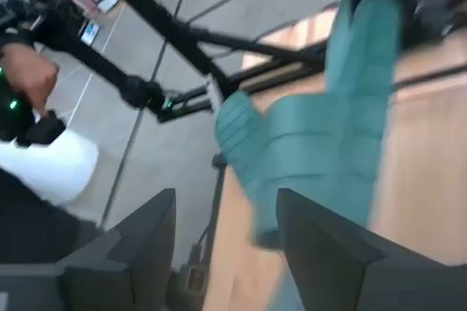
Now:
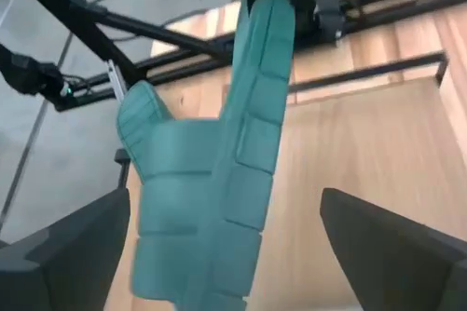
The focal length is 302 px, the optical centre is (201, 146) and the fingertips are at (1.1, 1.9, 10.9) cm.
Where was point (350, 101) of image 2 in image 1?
[465, 93]
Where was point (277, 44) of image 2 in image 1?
[382, 37]
